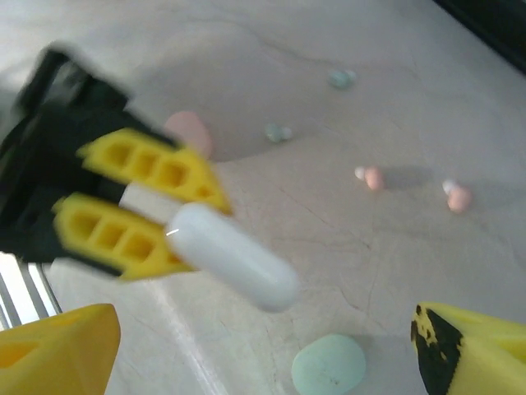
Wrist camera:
> From the gripper, is the pink case at (x=189, y=132) toward the left or right edge of the image?
left
> Is it more than 10 cm in a straight line from the gripper's fingertips to the pale green case at (x=329, y=364)?
Yep.
> If the robot picked up the pale green case at (x=329, y=364) and carried it over to the pink case at (x=189, y=132), would it move up or down in the image?
up
